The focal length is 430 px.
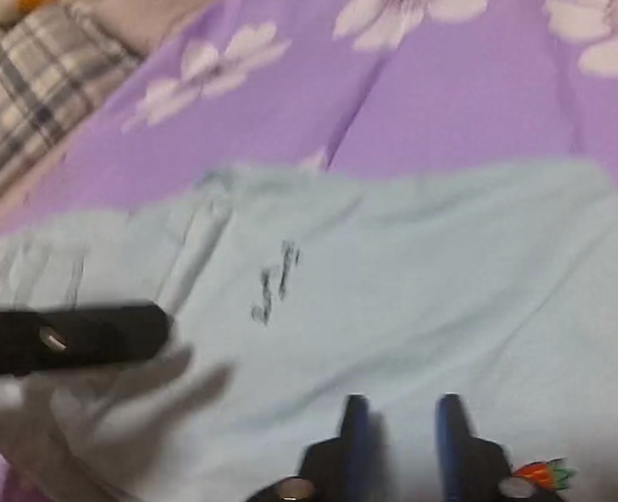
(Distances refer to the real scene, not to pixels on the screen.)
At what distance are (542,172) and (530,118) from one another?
9.4cm

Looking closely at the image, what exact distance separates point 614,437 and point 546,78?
11.42 inches

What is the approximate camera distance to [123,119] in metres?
0.601

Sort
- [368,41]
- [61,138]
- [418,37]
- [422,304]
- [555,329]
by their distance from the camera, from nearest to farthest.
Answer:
[555,329]
[422,304]
[418,37]
[368,41]
[61,138]

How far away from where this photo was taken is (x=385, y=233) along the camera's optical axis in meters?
0.196

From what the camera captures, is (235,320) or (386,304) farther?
(235,320)

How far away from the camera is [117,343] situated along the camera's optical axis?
14.4 centimetres

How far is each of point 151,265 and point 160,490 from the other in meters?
0.132

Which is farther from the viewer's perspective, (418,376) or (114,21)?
(114,21)

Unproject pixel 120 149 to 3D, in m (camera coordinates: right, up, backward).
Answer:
(-0.244, 0.131, -0.498)

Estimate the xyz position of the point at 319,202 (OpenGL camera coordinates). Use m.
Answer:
(0.005, 0.026, -0.227)

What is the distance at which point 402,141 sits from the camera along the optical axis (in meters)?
0.274

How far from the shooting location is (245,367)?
0.171 metres

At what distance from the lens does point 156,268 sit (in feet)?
0.781

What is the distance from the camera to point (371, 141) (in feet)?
0.942

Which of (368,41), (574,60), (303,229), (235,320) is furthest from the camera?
(368,41)

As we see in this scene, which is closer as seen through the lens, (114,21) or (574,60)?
(574,60)

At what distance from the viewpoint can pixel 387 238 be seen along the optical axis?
19.3 cm

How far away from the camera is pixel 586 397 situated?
112 millimetres

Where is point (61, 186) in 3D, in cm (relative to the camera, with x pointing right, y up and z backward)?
(-33.9, 9.4, -50.6)

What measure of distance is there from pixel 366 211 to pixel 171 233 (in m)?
0.122

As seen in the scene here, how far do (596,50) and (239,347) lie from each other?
378mm

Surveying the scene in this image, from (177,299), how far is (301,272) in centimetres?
6.8
